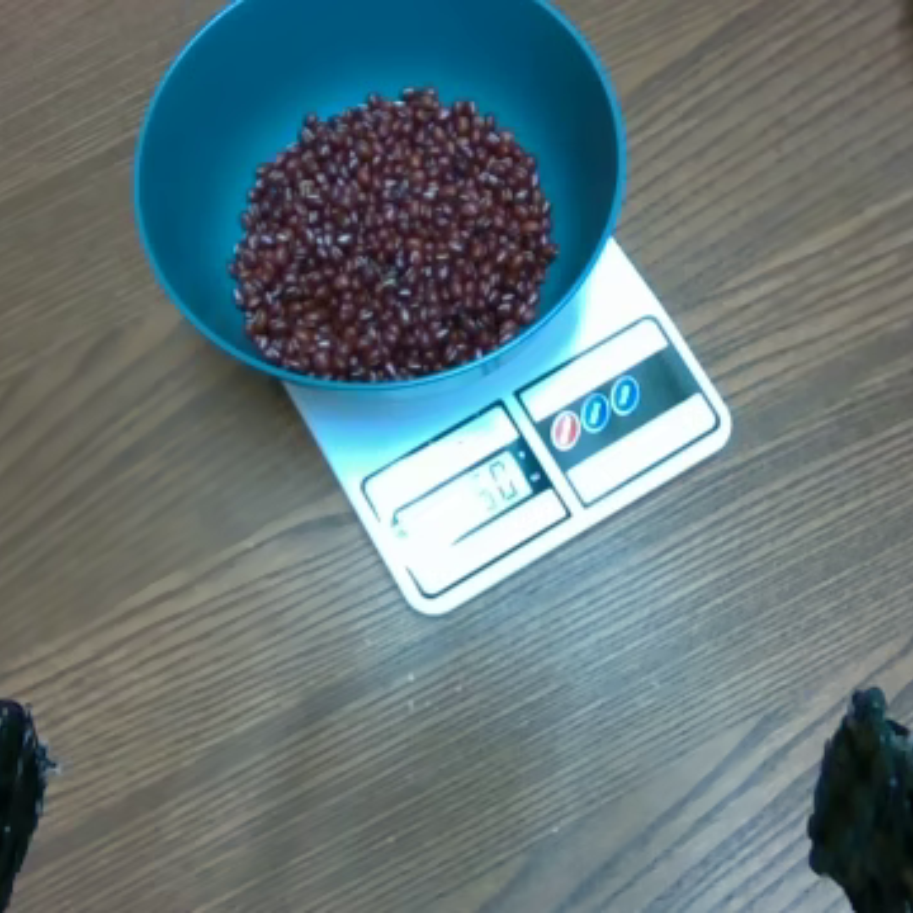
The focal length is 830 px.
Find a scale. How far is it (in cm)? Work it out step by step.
Pixel: (485, 465)
Edges: (353, 508), (671, 323)
Size in pixels = sqrt((671 - 353)**2 + (508 - 323)**2) = 368 px
Real size ~ 15.2 cm
Distance = focal length * real size / size in pixels = 830 * 15.2 / 368 = 34.3 cm
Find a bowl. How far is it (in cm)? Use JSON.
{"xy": [290, 59], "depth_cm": 32.3}
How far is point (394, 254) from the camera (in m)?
0.32
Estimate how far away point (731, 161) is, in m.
0.38
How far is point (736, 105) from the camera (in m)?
0.39
